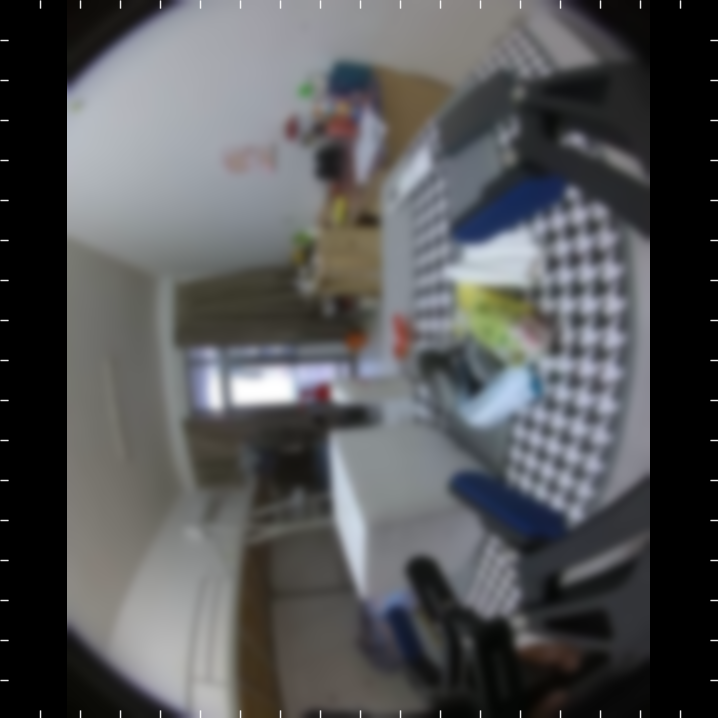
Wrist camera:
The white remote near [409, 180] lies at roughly 39.8cm from the camera.
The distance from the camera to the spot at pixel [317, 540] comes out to 276.6cm.
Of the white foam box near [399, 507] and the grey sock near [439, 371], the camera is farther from the grey sock.
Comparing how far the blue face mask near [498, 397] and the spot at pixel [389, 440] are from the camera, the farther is the spot at pixel [389, 440].
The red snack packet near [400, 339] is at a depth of 47.7cm.
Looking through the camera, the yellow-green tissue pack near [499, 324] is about 20.1cm away.
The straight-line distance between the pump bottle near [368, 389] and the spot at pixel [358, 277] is 183.4cm.
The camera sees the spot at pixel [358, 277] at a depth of 214.7cm.
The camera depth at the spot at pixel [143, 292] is 273.4cm.
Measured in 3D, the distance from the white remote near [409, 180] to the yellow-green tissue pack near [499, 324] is 34.4cm.
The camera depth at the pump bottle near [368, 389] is 45.4cm.
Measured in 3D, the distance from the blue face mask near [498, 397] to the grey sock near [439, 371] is 7.9cm.
